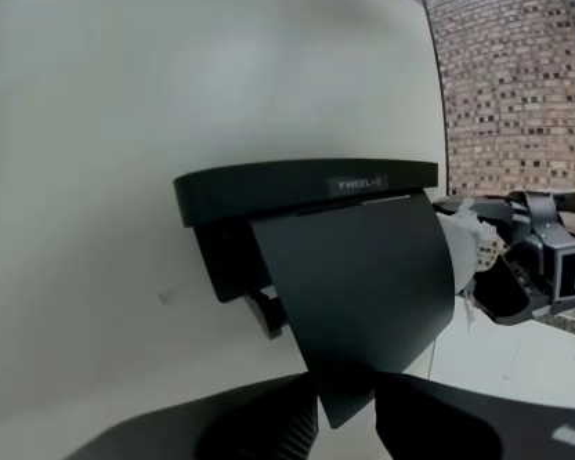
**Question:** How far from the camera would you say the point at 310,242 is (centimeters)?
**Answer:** approximately 9.6cm

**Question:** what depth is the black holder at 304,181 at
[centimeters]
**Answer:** approximately 9.2cm

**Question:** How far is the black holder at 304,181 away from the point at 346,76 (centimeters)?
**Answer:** approximately 20.5cm

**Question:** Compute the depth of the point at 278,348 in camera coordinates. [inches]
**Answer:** approximately 8.3in

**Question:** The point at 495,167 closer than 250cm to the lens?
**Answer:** yep

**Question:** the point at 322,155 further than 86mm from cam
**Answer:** yep

